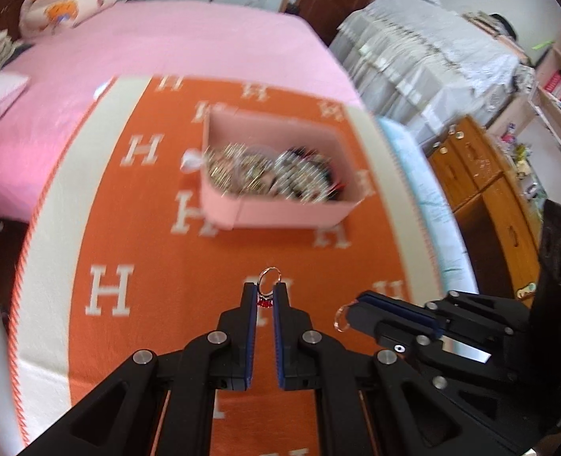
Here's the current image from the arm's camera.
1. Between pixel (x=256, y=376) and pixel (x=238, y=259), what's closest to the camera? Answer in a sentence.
The closer one is pixel (x=256, y=376).
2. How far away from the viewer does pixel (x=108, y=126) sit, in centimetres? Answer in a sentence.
Pixel (x=108, y=126) sits about 25.2 cm away.
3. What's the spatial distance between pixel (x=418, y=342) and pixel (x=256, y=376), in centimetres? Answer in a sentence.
My estimate is 13.9 cm.
